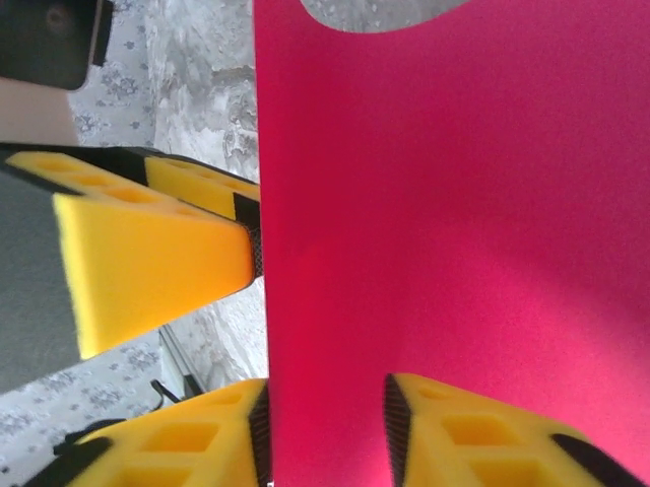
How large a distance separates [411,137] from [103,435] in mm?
120

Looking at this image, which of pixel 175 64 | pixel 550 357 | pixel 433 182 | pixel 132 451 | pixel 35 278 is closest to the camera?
pixel 132 451

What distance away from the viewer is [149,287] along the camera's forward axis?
3.39 inches

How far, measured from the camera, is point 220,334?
1.282 feet

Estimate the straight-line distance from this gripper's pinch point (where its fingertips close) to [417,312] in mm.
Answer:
63

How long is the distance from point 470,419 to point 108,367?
2.464 feet

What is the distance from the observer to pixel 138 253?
0.276ft

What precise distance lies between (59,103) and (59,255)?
8.0 cm

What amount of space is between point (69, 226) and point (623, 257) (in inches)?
4.91

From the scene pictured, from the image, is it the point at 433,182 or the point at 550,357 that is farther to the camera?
the point at 433,182

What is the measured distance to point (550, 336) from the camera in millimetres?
111

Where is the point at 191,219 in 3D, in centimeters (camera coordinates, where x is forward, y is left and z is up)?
(8.9, 3.0, 0.5)

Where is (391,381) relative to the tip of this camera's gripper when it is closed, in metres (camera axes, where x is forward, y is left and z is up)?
(-0.004, -0.014, 0.004)

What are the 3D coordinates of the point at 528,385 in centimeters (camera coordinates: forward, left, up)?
(11.9, -6.1, -4.3)

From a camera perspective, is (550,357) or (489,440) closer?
(489,440)

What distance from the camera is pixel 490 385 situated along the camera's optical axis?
0.129 meters

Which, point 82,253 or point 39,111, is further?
point 39,111

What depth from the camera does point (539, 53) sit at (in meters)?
0.104

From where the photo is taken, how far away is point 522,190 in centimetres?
11.3

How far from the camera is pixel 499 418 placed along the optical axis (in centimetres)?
7.0

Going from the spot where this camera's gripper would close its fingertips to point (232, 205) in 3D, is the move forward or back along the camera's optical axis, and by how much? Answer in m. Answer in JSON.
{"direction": "forward", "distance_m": 0.030}

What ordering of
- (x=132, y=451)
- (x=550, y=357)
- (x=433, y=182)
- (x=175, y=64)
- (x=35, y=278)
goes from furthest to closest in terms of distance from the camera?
1. (x=175, y=64)
2. (x=433, y=182)
3. (x=550, y=357)
4. (x=35, y=278)
5. (x=132, y=451)

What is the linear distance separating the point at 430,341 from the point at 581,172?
0.245ft

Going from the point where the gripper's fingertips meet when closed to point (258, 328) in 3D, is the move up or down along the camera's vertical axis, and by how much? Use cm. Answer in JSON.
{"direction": "down", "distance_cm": 2.9}

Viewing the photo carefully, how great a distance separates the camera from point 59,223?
79mm

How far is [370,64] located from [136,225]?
10.0cm

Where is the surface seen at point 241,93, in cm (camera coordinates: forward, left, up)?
(28.3, 6.1, 10.8)
